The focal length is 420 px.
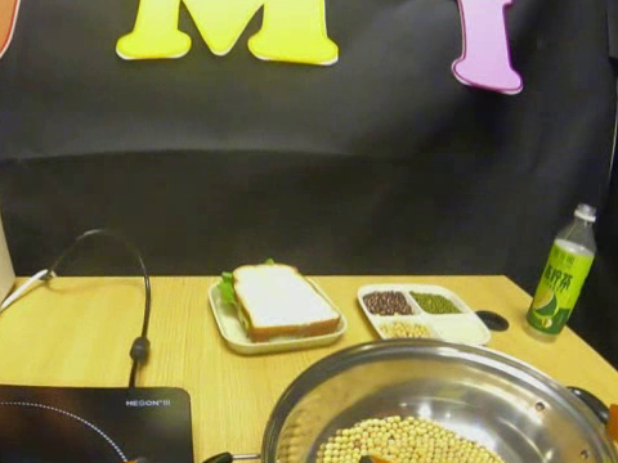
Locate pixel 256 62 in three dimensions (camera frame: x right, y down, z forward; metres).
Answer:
(-0.072, -0.302, 0.588)

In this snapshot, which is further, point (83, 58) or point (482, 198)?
point (482, 198)

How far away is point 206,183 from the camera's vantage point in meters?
0.621

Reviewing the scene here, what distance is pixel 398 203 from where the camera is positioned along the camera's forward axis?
69.3 cm

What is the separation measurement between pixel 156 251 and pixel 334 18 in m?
0.524

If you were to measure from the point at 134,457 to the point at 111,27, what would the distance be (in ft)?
2.065

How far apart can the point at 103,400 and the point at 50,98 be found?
0.521 m

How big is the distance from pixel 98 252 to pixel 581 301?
0.970 metres

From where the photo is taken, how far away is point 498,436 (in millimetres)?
273

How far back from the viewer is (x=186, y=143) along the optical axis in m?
0.595

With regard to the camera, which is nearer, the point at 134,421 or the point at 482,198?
the point at 134,421

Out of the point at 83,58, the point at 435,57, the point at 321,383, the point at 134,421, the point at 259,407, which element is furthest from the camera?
the point at 435,57

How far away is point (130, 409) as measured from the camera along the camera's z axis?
23.4 centimetres

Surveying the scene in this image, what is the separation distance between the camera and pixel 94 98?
532 mm

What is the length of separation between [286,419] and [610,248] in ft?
2.833

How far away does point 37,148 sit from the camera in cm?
51.9

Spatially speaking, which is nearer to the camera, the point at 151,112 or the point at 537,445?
the point at 537,445

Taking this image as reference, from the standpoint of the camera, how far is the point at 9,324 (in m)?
0.379

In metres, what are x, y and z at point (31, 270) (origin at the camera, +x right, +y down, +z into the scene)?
(-0.450, 0.057, 0.559)

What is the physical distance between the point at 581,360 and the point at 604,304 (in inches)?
19.88

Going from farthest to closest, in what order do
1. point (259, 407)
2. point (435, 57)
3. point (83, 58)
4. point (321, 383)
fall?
1. point (435, 57)
2. point (83, 58)
3. point (259, 407)
4. point (321, 383)

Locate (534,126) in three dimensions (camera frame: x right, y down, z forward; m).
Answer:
(0.434, -0.244, 0.686)

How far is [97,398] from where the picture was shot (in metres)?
0.235
